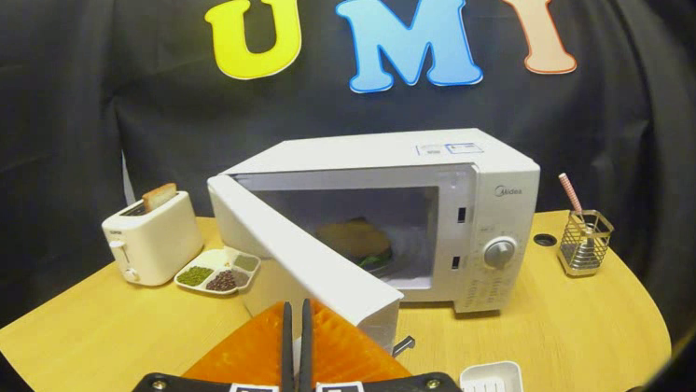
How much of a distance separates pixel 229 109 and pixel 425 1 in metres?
0.653

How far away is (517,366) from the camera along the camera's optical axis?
9.61 inches

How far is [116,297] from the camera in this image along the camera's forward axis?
46.2 cm

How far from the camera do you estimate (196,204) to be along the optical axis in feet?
3.095

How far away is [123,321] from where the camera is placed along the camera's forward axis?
0.395 metres

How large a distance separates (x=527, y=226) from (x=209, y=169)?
0.874m

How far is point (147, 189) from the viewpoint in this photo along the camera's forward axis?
97.0 centimetres

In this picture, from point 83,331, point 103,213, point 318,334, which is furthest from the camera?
point 103,213

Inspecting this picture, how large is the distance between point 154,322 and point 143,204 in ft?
1.031

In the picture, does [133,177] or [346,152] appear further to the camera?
[133,177]

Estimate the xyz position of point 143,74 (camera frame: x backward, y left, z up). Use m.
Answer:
(-0.803, 0.693, 0.487)

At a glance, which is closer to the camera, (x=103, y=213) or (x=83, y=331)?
(x=83, y=331)

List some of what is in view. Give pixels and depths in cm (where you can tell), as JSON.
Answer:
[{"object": "wooden table", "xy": [561, 340]}, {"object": "white microwave", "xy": [441, 208], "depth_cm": 34.0}, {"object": "straw", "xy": [571, 193]}, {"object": "food", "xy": [359, 241], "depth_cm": 49.2}, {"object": "white toaster", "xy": [154, 238], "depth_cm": 49.9}]

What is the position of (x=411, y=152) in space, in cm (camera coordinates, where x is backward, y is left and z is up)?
(-38.4, -8.3, 6.3)

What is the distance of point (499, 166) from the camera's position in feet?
0.982

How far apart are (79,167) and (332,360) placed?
1.094 m

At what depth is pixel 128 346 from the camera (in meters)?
0.337

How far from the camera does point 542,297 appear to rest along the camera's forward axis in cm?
39.4
